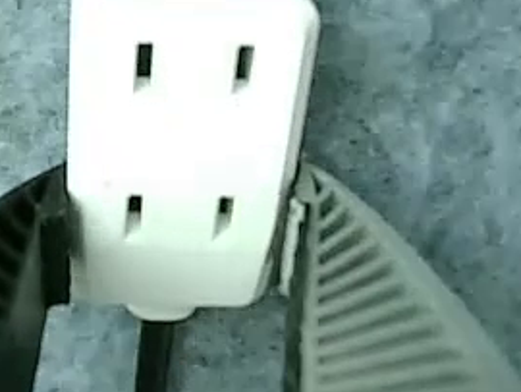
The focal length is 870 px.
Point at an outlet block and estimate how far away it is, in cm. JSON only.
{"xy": [191, 114], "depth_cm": 11.0}
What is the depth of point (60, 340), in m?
0.145
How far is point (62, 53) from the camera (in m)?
0.126
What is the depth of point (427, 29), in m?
0.122
